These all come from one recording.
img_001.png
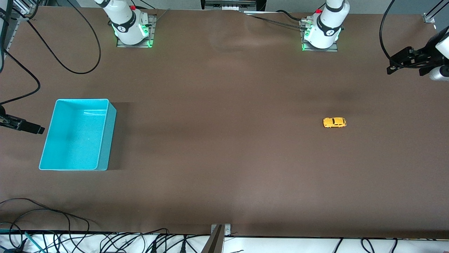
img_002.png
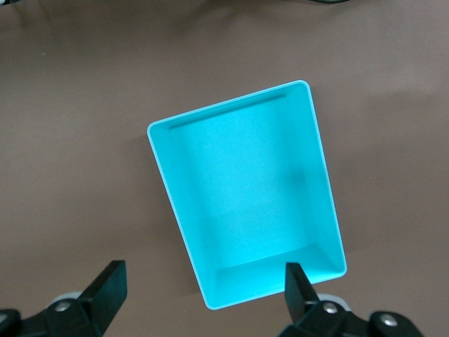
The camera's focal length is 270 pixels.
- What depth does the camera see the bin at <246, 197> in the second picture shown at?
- About 20.2 in
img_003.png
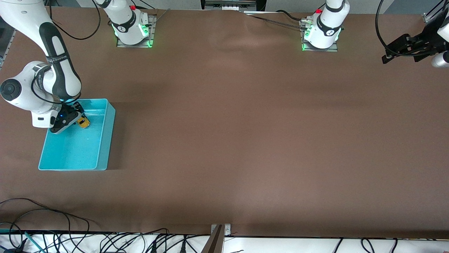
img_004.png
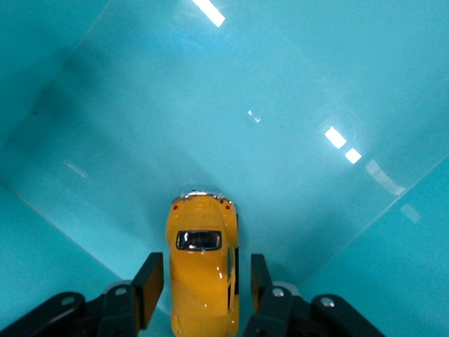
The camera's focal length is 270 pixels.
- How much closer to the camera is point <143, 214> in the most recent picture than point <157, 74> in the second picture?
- 11.3 in
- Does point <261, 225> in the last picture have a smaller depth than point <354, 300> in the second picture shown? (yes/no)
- Yes
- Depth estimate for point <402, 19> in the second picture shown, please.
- About 18.1 in
